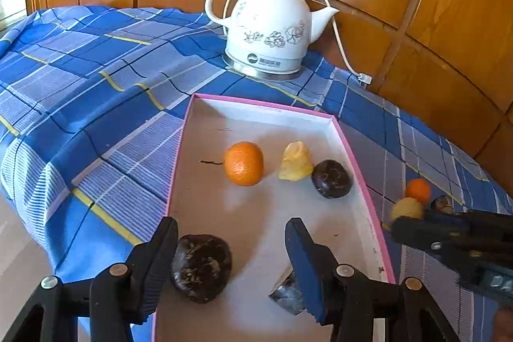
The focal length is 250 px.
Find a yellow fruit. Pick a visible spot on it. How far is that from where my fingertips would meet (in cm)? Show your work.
Where the fingertips would meet: at (229, 221), depth ≈ 13.1 cm
Yellow fruit: at (295, 161), depth ≈ 23.0 cm
Forward = object depth − fingertip depth = 23.0 − 13.1 = 9.9 cm
Right of the fingertips ≈ 6.3 cm
Down from the fingertips ≈ -3.1 cm
Distance = √(forward² + right² + down²) = √(9.9² + 6.3² + (-3.1)²) = 12.1 cm
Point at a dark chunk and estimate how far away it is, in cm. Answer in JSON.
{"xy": [288, 292], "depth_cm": 14.4}
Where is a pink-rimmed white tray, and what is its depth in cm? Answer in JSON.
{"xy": [272, 218], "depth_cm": 21.8}
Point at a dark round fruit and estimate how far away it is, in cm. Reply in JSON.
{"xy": [331, 178], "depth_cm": 23.2}
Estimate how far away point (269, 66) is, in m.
0.395
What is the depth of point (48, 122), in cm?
24.3
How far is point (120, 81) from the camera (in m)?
0.330
